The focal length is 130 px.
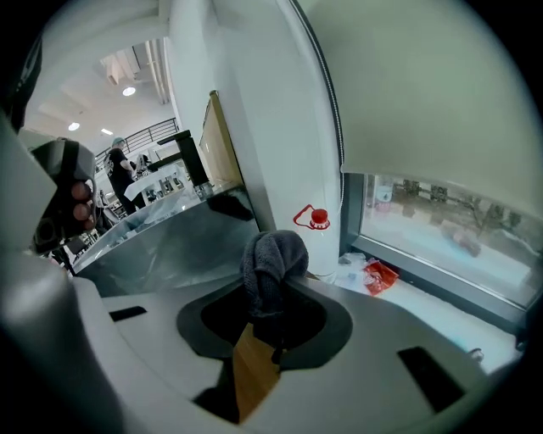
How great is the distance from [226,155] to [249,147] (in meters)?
0.09

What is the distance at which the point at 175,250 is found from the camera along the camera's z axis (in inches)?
6.26

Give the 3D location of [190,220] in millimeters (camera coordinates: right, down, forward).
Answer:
(-114, 11, 163)

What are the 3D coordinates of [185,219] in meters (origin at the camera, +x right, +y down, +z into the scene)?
(-0.120, 0.008, 0.159)

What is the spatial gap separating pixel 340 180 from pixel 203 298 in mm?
399

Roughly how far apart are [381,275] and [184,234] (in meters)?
0.58

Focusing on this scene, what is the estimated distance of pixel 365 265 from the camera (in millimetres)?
391

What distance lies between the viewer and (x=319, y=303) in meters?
0.07

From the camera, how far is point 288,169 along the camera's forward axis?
9.31 inches

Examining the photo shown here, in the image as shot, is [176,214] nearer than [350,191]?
Yes

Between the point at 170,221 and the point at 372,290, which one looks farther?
the point at 372,290

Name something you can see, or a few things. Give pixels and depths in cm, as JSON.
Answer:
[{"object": "red cap", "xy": [318, 221], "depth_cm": 24.8}, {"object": "red wrapper", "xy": [377, 274], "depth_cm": 35.4}]

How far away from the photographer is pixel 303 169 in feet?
0.85

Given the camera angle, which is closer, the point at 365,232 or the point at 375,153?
the point at 375,153

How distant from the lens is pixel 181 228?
0.521ft

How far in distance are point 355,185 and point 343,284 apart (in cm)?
33.1

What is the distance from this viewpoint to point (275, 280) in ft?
0.31

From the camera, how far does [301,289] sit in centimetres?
8.1
